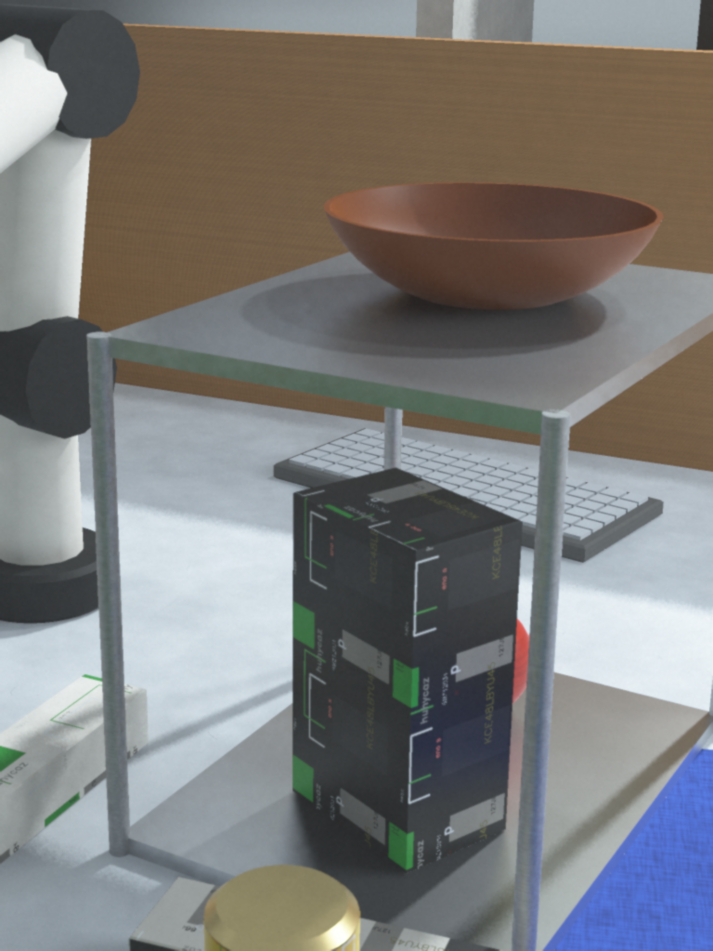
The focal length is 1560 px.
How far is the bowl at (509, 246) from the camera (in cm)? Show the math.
True size ≈ 14.6 cm
Edge pixels: (340, 240), (641, 251)
Size in the image = √((641 - 340)² + (251 - 240)²) = 301 px
Distance from the camera = focal length · true size / size in the image = 1560 · 14.6 / 301 = 75.7 cm
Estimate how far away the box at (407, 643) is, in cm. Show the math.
True size ≈ 19.9 cm
Edge pixels: (407, 472), (407, 872)
Size in the image = 872 - 472 = 400 px
Distance from the camera = focal length · true size / size in the image = 1560 · 19.9 / 400 = 77.6 cm
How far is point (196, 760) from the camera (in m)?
0.884
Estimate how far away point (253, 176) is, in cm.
146.4
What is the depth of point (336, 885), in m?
0.540
